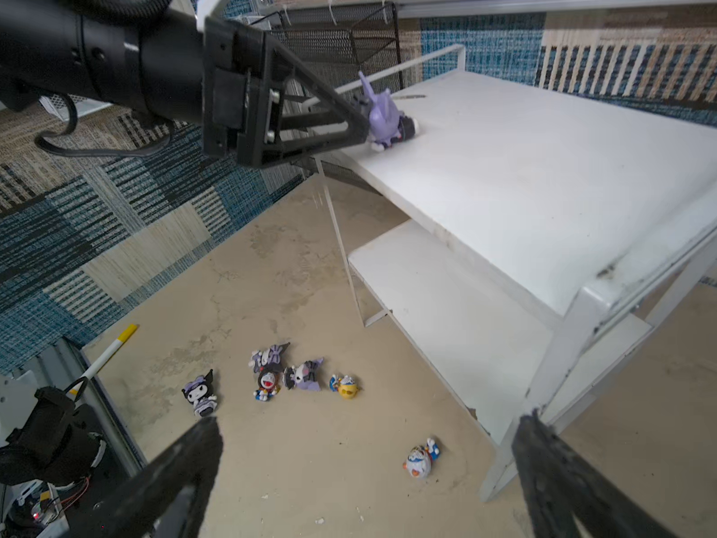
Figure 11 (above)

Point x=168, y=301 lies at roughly 68.8 cm from the camera.
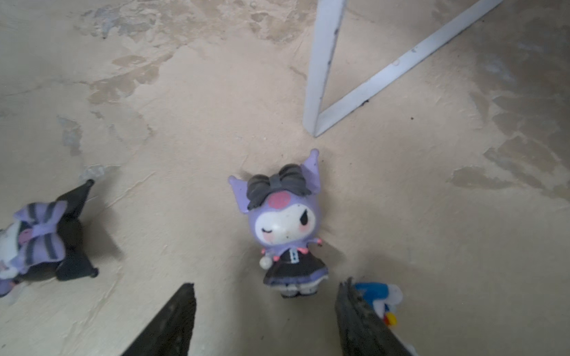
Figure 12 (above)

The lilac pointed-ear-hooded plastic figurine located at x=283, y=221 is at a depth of 10.8 cm.
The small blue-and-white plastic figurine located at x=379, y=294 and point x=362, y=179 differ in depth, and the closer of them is the small blue-and-white plastic figurine located at x=379, y=294.
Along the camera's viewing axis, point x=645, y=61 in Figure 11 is 39.9 cm out.
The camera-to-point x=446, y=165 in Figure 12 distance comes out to 15.3 cm.
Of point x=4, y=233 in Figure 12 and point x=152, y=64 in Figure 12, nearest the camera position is point x=4, y=233 in Figure 12.
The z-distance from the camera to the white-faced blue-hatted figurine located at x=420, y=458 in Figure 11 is 37.0 cm.
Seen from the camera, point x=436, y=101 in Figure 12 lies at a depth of 17.0 cm.
